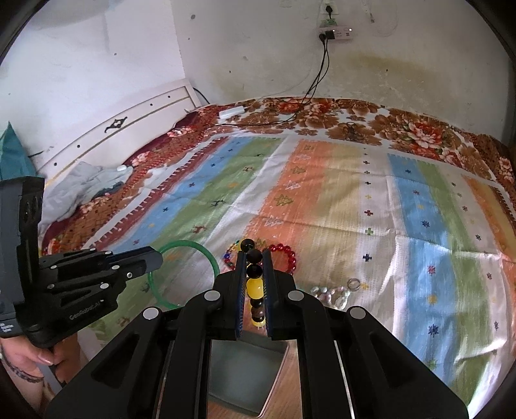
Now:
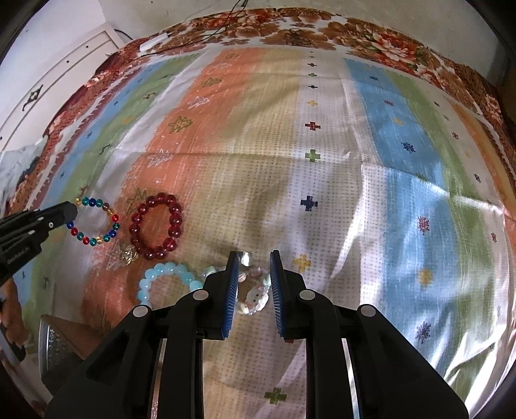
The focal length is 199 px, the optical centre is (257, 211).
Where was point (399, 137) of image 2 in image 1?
[420, 218]
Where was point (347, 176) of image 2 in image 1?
[387, 243]
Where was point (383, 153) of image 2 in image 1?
[409, 229]
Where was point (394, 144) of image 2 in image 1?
[416, 222]
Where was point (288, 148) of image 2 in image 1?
[356, 226]
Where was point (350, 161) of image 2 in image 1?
[389, 234]
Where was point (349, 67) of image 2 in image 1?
[391, 163]
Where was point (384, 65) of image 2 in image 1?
[416, 155]
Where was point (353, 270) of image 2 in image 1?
[390, 292]
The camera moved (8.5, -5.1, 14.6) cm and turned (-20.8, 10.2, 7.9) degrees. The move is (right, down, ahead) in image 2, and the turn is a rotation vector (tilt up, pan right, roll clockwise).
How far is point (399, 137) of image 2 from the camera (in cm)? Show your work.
Match in image 1: (420, 218)
Lens distortion: too large to triangulate
Depth by eye ≈ 21.9 cm
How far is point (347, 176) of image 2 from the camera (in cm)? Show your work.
Match in image 1: (387, 243)
Lens distortion: too large to triangulate
Depth by eye ≈ 19.1 cm
